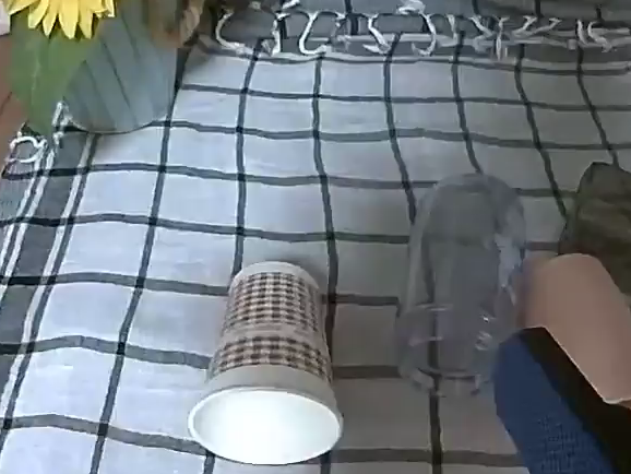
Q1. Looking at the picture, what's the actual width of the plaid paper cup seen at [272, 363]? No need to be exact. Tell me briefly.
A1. Probably around 60mm.

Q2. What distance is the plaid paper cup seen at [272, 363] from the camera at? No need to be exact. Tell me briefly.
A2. Looks like 300mm.

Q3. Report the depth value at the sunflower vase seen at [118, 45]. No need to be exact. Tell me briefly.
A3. Around 477mm.

